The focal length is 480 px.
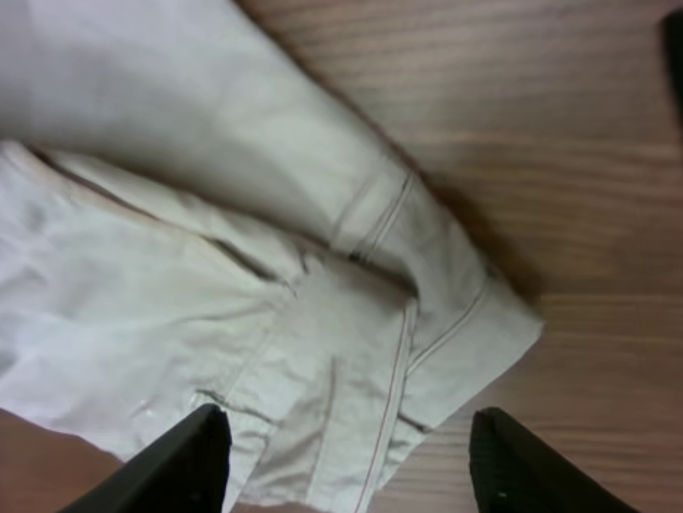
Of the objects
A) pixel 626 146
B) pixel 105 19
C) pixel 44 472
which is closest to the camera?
pixel 626 146

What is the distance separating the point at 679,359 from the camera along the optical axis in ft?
0.813

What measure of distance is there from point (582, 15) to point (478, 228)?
0.353 feet

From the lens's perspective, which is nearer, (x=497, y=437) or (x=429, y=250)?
(x=497, y=437)

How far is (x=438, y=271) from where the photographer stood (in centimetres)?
24.0

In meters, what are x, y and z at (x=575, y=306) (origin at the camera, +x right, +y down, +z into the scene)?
(0.125, 0.027, 0.252)

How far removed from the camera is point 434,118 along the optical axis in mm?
238

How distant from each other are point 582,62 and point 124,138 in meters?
0.244

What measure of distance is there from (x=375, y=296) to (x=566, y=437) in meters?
0.149

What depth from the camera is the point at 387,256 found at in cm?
24.7

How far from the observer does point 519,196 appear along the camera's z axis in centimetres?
24.1

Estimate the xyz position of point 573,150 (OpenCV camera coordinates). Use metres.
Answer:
(0.113, -0.051, 0.228)

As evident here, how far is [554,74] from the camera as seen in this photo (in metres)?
0.220

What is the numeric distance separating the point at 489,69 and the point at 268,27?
113 millimetres

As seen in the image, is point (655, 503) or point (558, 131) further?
point (655, 503)

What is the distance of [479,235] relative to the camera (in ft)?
0.826

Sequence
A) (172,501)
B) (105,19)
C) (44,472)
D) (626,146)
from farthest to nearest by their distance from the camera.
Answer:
1. (44,472)
2. (105,19)
3. (626,146)
4. (172,501)

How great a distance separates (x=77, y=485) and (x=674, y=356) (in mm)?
443

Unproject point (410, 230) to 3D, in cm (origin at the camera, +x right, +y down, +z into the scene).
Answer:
(3.5, -1.4, 24.4)

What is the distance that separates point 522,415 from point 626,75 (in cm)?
19.0

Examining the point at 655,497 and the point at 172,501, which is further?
the point at 655,497

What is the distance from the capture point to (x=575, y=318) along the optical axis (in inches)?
10.00

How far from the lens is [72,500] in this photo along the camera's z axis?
15.78 inches
